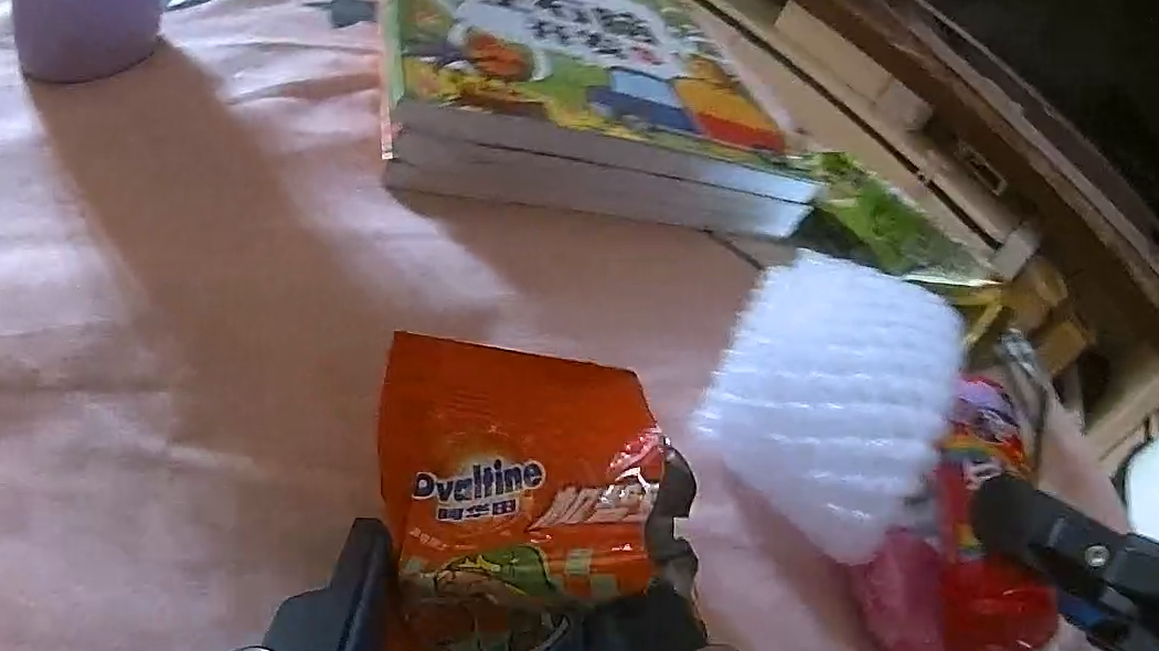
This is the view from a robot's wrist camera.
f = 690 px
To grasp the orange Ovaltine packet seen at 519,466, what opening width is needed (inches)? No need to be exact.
Maybe 2 inches.
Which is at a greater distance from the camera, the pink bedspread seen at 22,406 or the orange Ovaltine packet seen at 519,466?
The farther one is the pink bedspread.
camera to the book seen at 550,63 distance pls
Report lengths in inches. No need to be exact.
9 inches or so.
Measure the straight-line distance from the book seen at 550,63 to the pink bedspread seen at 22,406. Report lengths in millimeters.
Somewhere around 200 millimeters.
